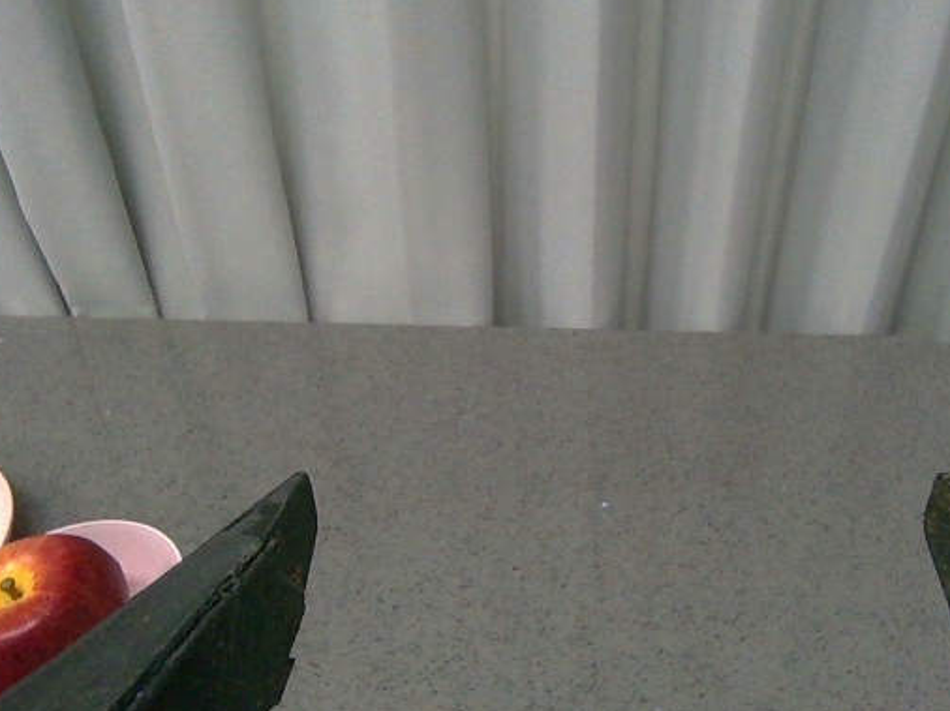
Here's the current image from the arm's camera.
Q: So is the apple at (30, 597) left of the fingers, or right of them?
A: Left for the apple at (30, 597).
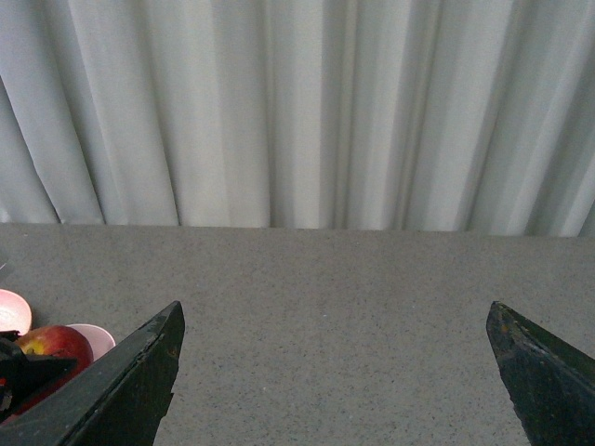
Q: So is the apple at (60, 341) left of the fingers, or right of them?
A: Left for the apple at (60, 341).
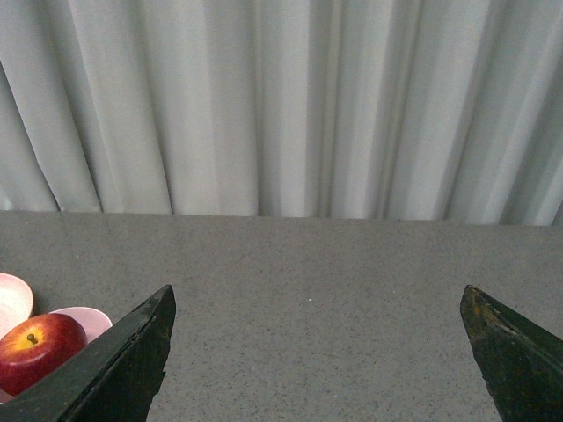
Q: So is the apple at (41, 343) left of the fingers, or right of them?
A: Left for the apple at (41, 343).
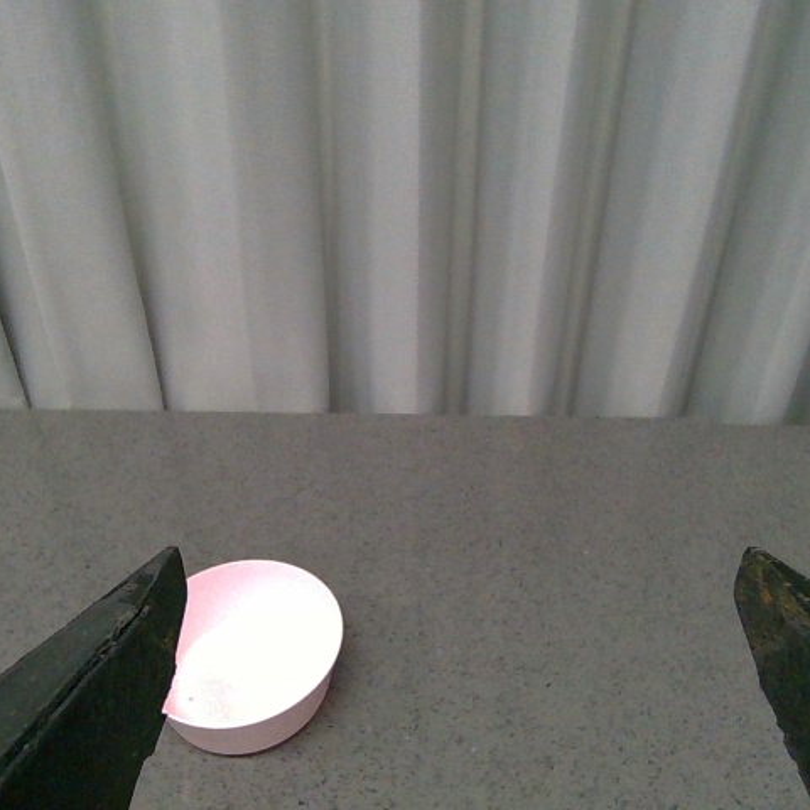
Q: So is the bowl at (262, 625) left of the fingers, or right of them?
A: Left for the bowl at (262, 625).
